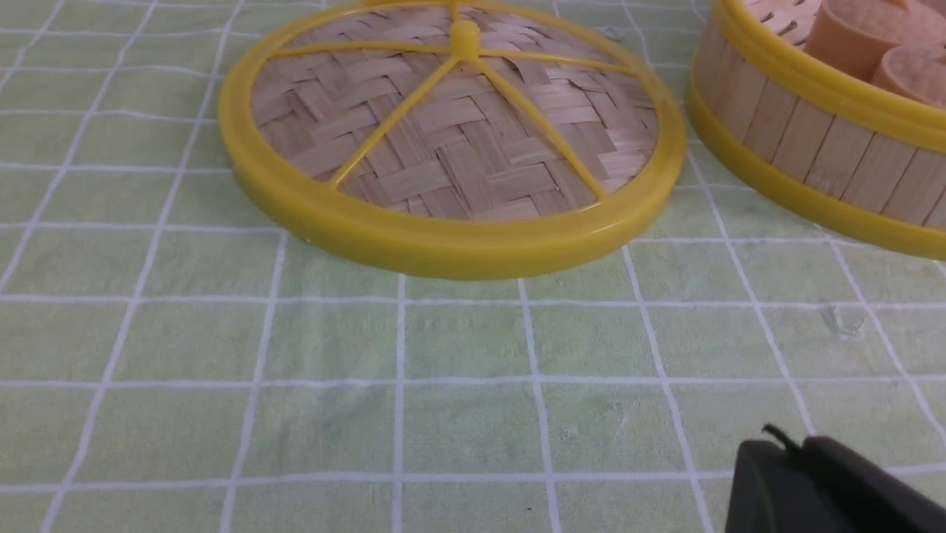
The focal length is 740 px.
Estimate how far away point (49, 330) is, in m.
0.26
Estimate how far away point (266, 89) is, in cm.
33.5
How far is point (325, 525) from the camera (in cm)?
21.8
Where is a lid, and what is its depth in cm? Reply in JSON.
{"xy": [468, 162], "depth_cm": 30.7}
